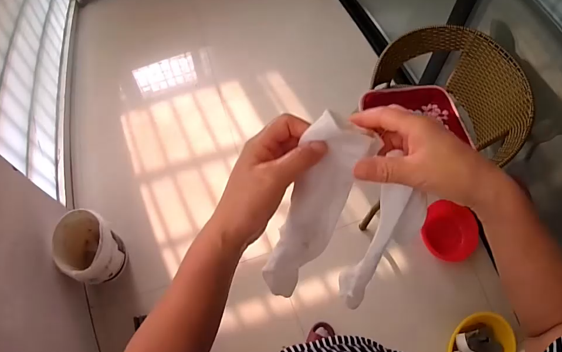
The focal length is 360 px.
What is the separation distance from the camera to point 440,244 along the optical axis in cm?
132.7

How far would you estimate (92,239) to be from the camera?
1.403m

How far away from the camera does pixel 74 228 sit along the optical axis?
1.284m

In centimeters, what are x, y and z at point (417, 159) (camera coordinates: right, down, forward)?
(11.7, -1.4, 29.4)

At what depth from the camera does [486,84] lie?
103.2cm

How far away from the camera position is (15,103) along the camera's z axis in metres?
1.183

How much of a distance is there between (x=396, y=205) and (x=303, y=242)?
115mm

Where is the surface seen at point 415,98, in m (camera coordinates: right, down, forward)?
(0.477, -0.279, 1.205)

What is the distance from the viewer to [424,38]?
1.103m

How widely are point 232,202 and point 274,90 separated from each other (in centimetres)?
145.1

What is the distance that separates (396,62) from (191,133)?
964 mm

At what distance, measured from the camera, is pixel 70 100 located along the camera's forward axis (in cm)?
176.4

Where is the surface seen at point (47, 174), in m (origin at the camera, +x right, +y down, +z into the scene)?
(-1.064, -0.007, 1.382)

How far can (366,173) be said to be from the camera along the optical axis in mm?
305

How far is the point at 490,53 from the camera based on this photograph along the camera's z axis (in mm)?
1007
